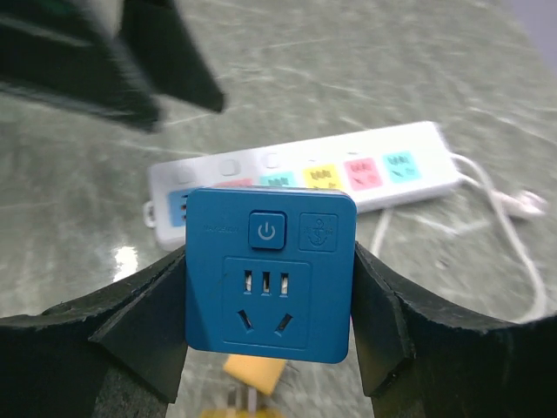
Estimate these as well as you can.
> Tallying items from right to left across the image, does the blue plug get tallied before the white power strip?
Options: yes | no
no
> Splitting the image down the middle and listing items per half, on which half's list, left or right, does the white power strip not appear?
Options: right | left
left
> Suppose someone insists the blue plug is not closer to the camera than the white power strip. Are they wrong or right?
Options: right | wrong
wrong
